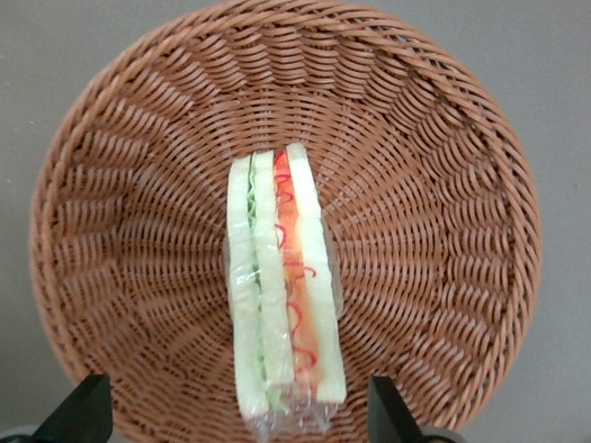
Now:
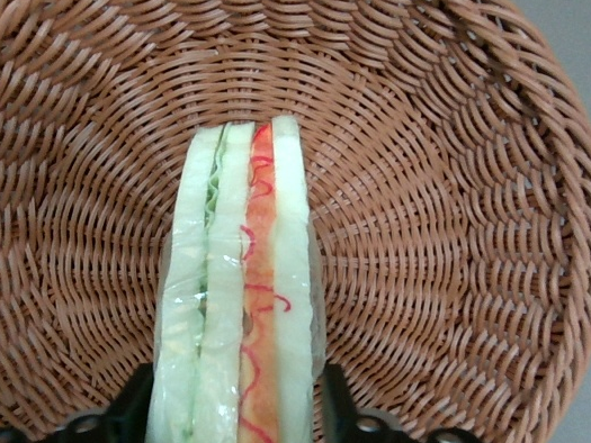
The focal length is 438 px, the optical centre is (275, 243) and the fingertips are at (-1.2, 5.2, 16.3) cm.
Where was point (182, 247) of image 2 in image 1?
[237, 243]
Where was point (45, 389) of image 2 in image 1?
[138, 367]
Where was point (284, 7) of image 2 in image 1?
[284, 65]
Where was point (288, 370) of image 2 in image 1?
[320, 312]
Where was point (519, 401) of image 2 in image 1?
[492, 331]
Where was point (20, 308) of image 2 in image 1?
[113, 308]
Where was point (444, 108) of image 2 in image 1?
[410, 122]
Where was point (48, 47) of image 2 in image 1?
[123, 116]
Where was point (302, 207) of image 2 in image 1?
[315, 207]
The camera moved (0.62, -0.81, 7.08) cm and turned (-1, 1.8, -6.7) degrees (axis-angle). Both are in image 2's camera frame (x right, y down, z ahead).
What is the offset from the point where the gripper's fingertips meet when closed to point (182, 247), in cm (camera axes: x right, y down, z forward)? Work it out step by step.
In image 1: (237, 243)
Lens distortion: small
Corrected for the turn = (237, 243) rotated by (1, -1.8, 6.7) degrees = (224, 230)
Disparity in x = 224 - 182 = 42 px
Pixels from centre = 224 - 275 = -51 px
Depth = (focal length * move right - pixels from centre * move ahead) / disparity = (438 * 0.62 - (-51) * 7.08) / 42 = (271.56 - (-361.08)) / 42 = 632.64 / 42 = 15.1 cm
Right of the camera = (x - centre x) * depth / focal length = (182 - 275) * 15.1 / 438 = -3.2 cm
Down from the camera = (y - centre y) * depth / focal length = (247 - 243) * 15.1 / 438 = 0.1 cm
Offset = (right, down, depth) - fingertips = (-3.2, 0.1, 15.1) - (-1.2, 5.2, 16.3) = (-2.0, -5.1, -1.2) cm
Would closing now pinch that exact spot? no
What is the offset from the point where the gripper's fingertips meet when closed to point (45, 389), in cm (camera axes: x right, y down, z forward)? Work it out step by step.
In image 1: (138, 367)
Lens distortion: small
Corrected for the turn = (138, 367) rotated by (1, -1.8, 6.7) degrees = (110, 342)
Disparity in x = 110 - 45 = 65 px
Pixels from centre = 110 - 275 = -165 px
Depth = (focal length * move right - pixels from centre * move ahead) / disparity = (438 * 0.62 - (-165) * 7.08) / 65 = (271.56 - (-1168.2)) / 65 = 1439.76 / 65 = 22.2 cm
Right of the camera: about -11.8 cm
Down from the camera: about 7.5 cm
Offset = (right, down, depth) - fingertips = (-11.8, 7.5, 22.2) - (-1.2, 5.2, 16.3) = (-10.6, 2.3, 5.9) cm
Would closing now pinch that exact spot? no
